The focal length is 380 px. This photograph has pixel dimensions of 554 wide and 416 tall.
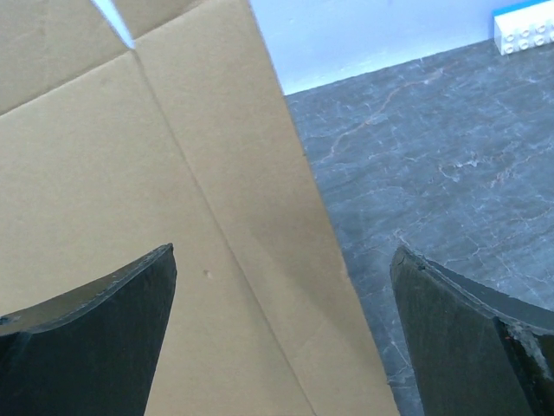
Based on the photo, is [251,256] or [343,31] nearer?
[251,256]

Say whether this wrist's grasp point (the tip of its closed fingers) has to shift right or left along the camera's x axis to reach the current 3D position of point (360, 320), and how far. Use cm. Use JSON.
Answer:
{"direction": "right", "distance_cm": 4.4}

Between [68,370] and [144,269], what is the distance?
0.042 meters

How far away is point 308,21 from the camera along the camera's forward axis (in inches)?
21.05

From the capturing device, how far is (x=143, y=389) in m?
0.116

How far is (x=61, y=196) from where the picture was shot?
21.1 centimetres

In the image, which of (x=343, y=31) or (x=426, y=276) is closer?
(x=426, y=276)

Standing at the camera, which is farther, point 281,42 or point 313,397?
point 281,42

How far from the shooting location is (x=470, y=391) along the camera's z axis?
8.4 centimetres

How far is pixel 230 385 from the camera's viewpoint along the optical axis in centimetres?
24.8

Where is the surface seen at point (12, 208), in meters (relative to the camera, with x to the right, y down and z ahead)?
(-0.156, 0.000, 0.223)

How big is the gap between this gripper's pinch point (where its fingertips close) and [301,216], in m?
0.034

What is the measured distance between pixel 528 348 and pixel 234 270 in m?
0.160

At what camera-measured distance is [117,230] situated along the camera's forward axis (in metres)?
0.212

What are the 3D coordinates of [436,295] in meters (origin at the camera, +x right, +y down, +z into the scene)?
(0.044, 0.024, 0.102)

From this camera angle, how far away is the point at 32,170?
21.0cm

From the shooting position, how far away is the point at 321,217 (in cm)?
17.8

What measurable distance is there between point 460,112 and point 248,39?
1.144 feet

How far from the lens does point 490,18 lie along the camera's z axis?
488 millimetres

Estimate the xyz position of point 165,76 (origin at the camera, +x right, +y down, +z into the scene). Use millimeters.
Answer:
(-50, -59, 169)

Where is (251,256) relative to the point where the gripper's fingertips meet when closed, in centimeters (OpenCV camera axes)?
(-1.6, 0.8, 5.1)

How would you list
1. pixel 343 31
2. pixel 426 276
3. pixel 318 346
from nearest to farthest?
pixel 426 276
pixel 318 346
pixel 343 31

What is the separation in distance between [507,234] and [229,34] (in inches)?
10.80

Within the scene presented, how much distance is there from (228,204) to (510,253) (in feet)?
0.778

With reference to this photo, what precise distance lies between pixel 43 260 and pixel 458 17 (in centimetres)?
55.2

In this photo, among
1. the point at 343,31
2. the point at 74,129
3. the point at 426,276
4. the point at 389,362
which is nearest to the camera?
the point at 426,276

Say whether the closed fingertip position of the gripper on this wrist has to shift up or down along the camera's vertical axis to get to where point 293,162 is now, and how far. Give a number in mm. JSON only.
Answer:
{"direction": "up", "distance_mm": 37}
